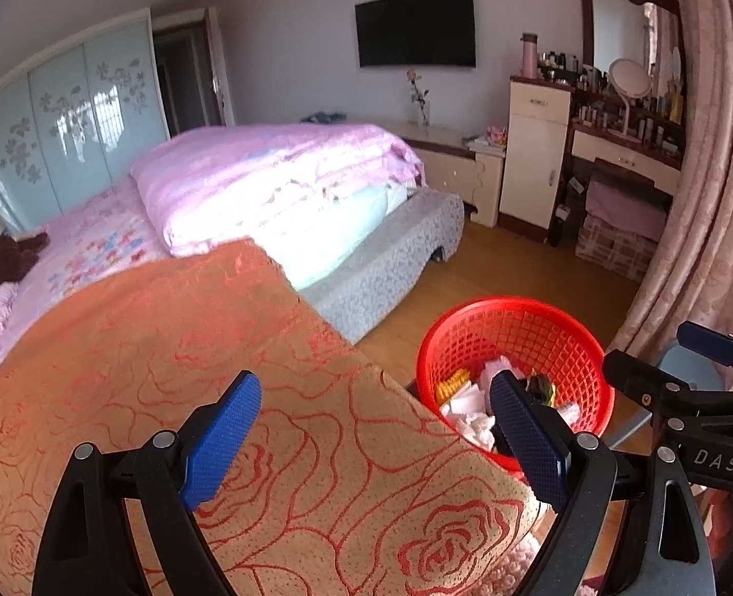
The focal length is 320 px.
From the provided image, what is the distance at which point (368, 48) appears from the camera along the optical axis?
1737 mm

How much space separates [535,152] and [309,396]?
143.9cm

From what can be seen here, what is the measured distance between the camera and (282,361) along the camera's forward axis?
0.244 m

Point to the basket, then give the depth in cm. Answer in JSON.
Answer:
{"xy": [544, 330], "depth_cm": 33.7}

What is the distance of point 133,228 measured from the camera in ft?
2.756

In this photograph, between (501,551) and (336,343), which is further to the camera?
(336,343)

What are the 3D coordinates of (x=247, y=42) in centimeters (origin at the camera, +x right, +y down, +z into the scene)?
(-138.1, -289.8, 255.6)

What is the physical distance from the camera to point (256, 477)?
0.559ft

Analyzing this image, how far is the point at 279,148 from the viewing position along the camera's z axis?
0.849 meters

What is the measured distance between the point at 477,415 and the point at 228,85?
4633 mm

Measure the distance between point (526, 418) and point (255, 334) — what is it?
236 mm

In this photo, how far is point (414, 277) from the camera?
113.8 cm

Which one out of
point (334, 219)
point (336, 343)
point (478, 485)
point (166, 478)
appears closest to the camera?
point (166, 478)

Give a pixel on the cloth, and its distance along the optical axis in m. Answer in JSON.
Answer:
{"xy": [168, 361], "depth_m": 0.246}

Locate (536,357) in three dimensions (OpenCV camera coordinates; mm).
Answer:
(214, 76, 357)

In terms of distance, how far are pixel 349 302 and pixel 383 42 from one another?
188.5cm

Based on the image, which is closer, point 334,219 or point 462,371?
point 462,371

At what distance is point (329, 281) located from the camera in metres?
0.885

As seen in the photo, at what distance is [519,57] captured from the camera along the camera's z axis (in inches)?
47.23
